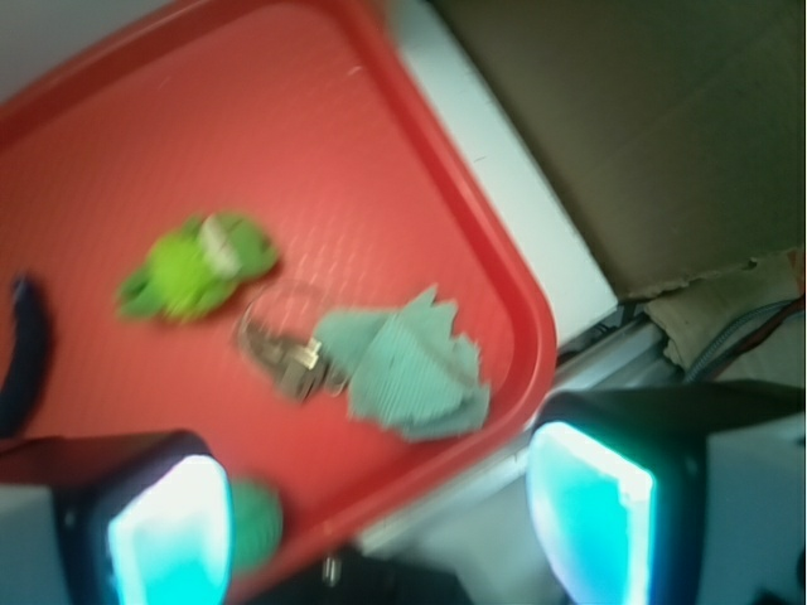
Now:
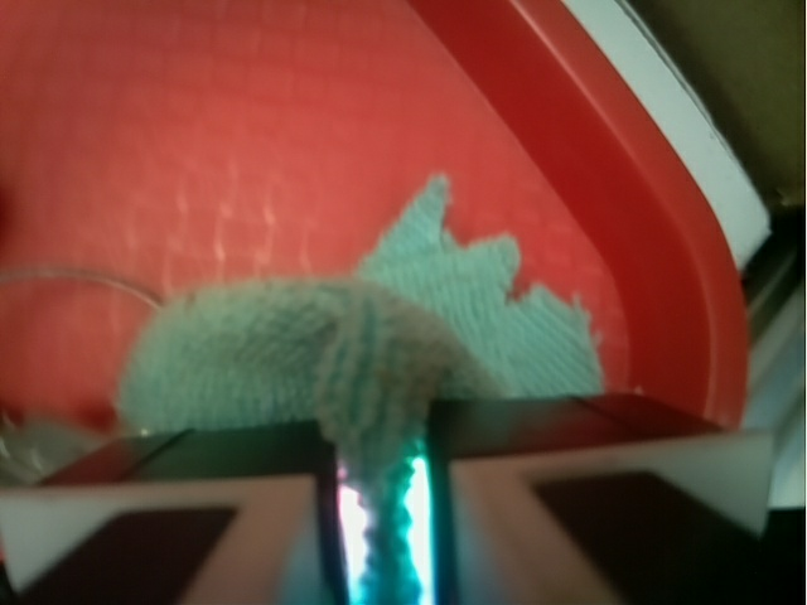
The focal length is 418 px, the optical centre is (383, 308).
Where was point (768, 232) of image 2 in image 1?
[614, 309]
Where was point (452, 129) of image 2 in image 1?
[448, 255]
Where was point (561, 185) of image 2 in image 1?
[492, 283]
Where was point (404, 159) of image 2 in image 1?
[426, 266]
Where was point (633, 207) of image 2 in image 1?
[514, 296]
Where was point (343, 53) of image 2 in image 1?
[408, 221]
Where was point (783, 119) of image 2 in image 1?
[619, 257]
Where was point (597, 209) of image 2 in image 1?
[504, 295]
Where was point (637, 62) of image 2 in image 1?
[547, 224]
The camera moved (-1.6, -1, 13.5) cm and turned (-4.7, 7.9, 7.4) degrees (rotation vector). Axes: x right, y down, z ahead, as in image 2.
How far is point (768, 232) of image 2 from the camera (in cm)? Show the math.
Match in image 1: (614, 309)
Lens distortion: too large to triangulate
Depth ≈ 11.2 cm
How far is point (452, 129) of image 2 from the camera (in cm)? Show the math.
Match in image 1: (448, 255)
Lens distortion: small
Without the rotation = (448, 255) rotated by (4.7, -7.9, -7.4) degrees = (381, 216)
Shift in y = 216 - 129 = 87 px
Pixels from centre = 216 - 308 = -92 px
Depth = (focal length * move down - pixels from centre * move ahead) / shift = (418 * (-1) - (-92) * 13.5) / 87 = (-418 - (-1242)) / 87 = 824 / 87 = 9.5 cm
